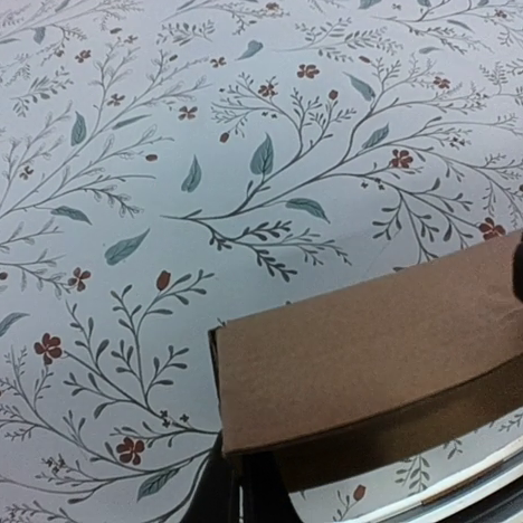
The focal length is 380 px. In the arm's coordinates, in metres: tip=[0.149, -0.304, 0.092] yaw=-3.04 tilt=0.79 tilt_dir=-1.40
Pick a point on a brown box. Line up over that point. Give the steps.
Brown box: pixel (341, 414)
Going straight down, the gripper lands at: (241, 446)
Error right in the image ≈ 0.020 m
Error up in the image ≈ 0.011 m
Image right, in the arm's axes = (cos(yaw), sin(yaw)) = (cos(-3.04), sin(-3.04)) = (-0.995, -0.101)
Image up, in the arm's axes = (-sin(yaw), cos(yaw)) = (0.101, -0.995)
Move = error right × image right + error up × image up = 0.020 × (-0.995, -0.101) + 0.011 × (0.101, -0.995) = (-0.019, -0.013) m
Goal = tip + move = (0.149, -0.304) + (-0.019, -0.013) = (0.130, -0.317) m
Length of the move = √((-0.019)² + (-0.013)²) = 0.023 m
Lined up already (within 0.02 m)? 0.023 ≥ 0.02, so no
